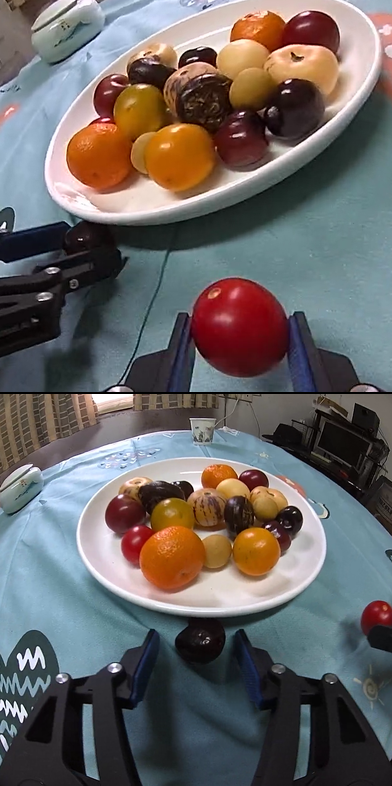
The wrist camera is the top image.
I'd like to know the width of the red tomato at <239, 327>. About 2.9 centimeters across.
